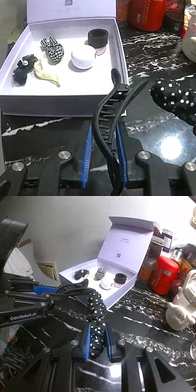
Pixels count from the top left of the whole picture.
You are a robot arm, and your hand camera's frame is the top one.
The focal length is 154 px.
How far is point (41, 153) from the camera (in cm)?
20.1
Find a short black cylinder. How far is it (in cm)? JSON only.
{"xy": [98, 37], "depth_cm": 30.0}
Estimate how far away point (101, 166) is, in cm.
19.3
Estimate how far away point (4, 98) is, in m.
0.202
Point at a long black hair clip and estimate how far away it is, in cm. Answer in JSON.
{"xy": [109, 124], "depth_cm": 12.6}
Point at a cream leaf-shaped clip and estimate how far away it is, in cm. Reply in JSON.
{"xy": [47, 73], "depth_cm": 28.1}
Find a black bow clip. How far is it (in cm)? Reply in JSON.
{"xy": [23, 71], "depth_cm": 26.3}
